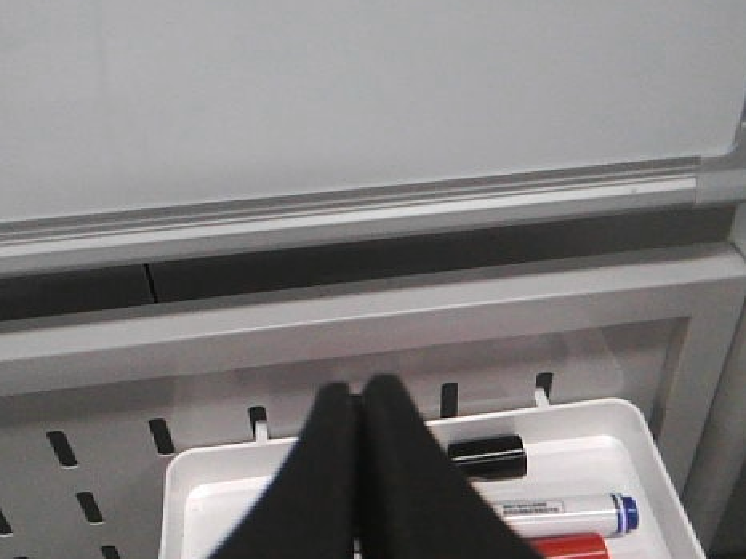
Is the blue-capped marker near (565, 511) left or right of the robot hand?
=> It's right for the blue-capped marker near (565, 511).
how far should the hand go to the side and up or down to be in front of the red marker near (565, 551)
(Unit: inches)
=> 3.0 inches right and 5.8 inches down.
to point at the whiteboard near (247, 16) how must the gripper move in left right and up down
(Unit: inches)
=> The offset is 1.2 inches left and 1.9 inches up.
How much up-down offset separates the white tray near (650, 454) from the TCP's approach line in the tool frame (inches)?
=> Go 5.0 inches down.
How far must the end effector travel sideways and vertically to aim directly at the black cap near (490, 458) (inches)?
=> Go 2.2 inches right and 5.4 inches down.
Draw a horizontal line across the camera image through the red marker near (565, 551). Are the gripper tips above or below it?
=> The gripper tips appear above the red marker near (565, 551) in the camera image.
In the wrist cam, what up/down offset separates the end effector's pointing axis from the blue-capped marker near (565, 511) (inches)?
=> Offset is 5.6 inches down.
